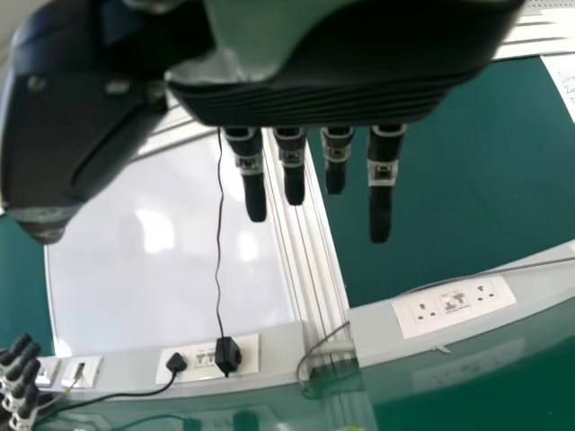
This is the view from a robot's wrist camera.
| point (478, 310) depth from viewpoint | 53 centimeters. |
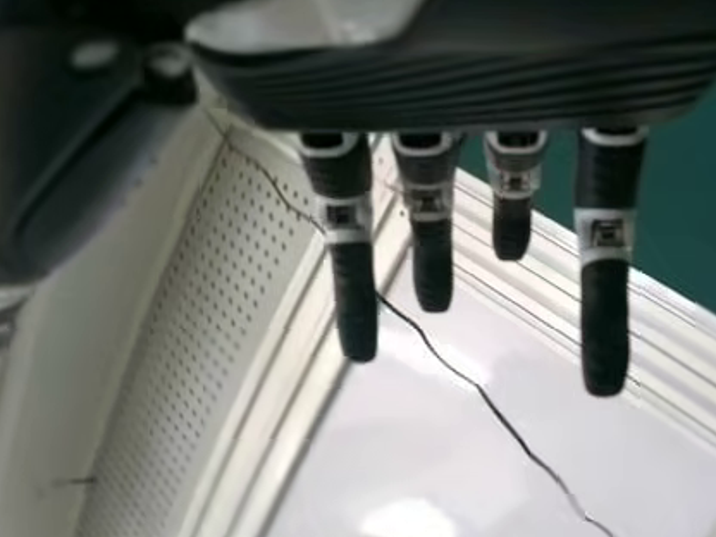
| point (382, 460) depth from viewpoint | 77 centimeters. |
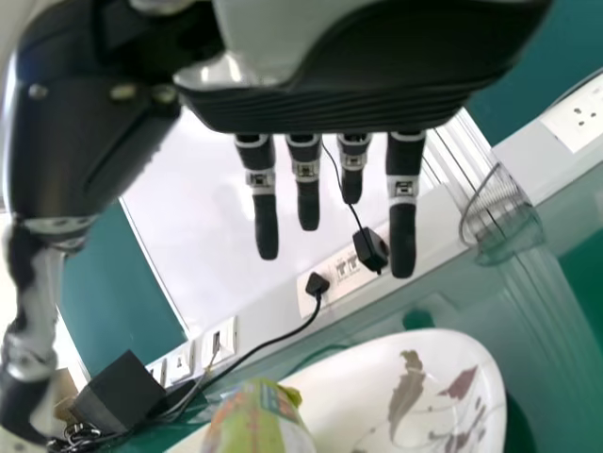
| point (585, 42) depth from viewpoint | 41 centimeters. |
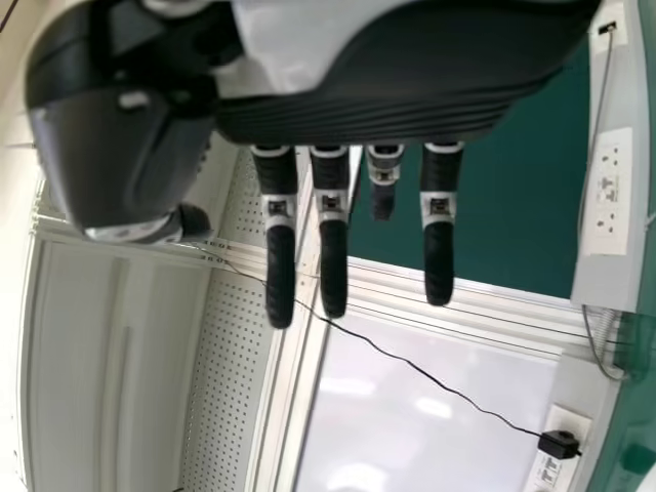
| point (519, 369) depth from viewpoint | 64 centimeters. |
